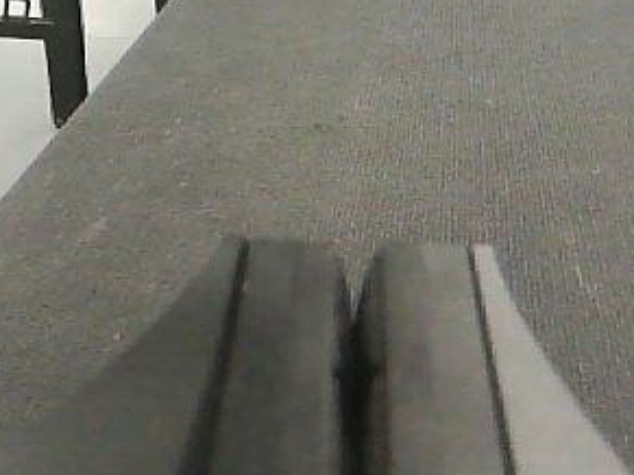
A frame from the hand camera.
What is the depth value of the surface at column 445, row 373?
About 9.4 cm.
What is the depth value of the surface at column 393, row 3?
About 68.4 cm.
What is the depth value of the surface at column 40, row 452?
About 7.8 cm.
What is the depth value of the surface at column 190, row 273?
About 39.6 cm.
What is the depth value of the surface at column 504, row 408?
About 9.0 cm.
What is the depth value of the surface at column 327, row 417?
About 8.7 cm.
